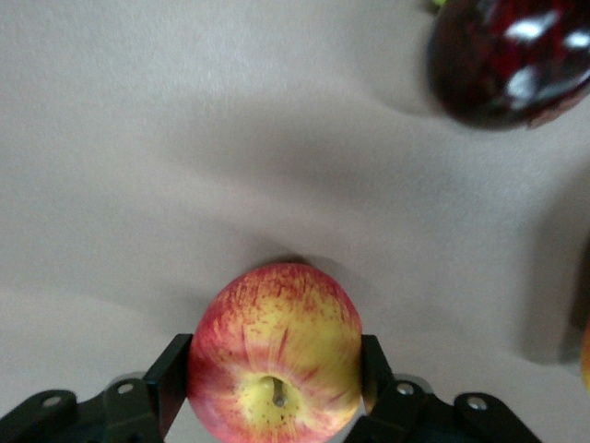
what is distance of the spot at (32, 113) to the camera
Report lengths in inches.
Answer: 6.3 in
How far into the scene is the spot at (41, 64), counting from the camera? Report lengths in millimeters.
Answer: 155 mm
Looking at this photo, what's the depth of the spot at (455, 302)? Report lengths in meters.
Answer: 0.190 m
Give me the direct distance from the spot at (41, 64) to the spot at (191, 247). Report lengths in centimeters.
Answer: 10.4 cm
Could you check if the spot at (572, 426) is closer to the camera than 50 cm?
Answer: yes
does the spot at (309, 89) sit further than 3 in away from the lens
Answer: yes
